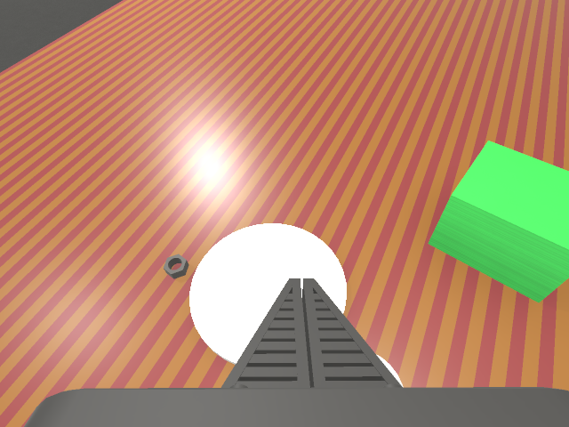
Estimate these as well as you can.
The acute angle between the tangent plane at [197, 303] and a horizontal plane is 0 degrees.
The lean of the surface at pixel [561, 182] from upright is 90 degrees.
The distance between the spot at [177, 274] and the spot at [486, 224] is 182 millimeters.
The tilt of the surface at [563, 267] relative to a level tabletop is 90 degrees.
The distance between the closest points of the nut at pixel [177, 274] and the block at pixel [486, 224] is 156 millimeters.
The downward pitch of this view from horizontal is 52 degrees.
